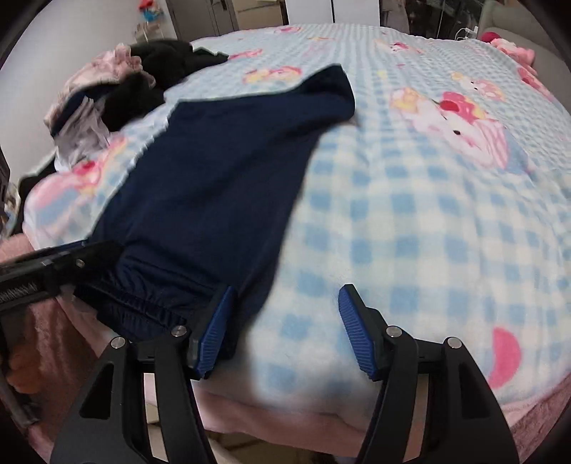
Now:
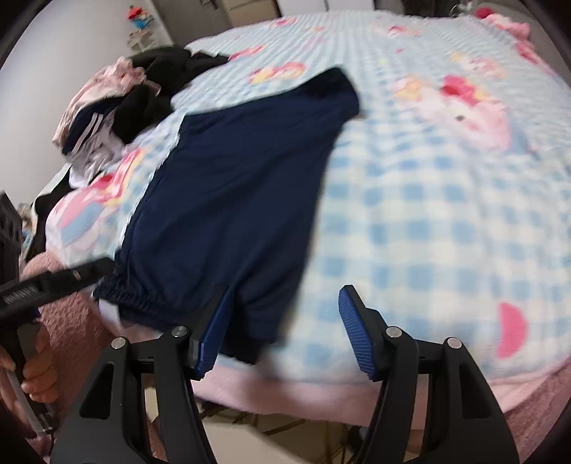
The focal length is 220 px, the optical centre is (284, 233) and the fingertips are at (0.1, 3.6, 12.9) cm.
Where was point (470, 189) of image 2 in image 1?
[465, 204]
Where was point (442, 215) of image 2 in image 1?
[434, 227]
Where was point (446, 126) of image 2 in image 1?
[442, 139]
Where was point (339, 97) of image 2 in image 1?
[332, 99]
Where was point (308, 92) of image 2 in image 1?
[301, 91]
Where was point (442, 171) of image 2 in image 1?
[436, 183]
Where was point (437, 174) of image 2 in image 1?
[431, 185]
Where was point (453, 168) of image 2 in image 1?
[448, 181]
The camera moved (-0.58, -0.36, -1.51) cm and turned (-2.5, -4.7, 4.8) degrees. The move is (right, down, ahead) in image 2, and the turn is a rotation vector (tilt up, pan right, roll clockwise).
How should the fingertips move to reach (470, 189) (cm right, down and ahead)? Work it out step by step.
Match in image 1: (465, 204)
Lens distortion: too large to triangulate
Depth by eye ≈ 11.0 cm
Right of the camera ≈ 13.0 cm
Down from the camera ≈ -3.0 cm
Offset = (right, down, depth) − fingertips = (13.0, -3.0, 11.0) − (0.1, 3.6, 12.9) = (12.9, -6.6, -1.9) cm
Between the fingers? no
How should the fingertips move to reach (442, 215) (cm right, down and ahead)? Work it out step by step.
Match in image 1: (434, 227)
Lens distortion: too large to triangulate
Depth by eye ≈ 11.0 cm
Right of the camera ≈ 9.8 cm
Down from the camera ≈ -1.1 cm
Offset = (right, down, depth) − fingertips = (9.8, -1.1, 11.0) − (0.1, 3.6, 12.9) = (9.7, -4.7, -1.9) cm
Between the fingers? no
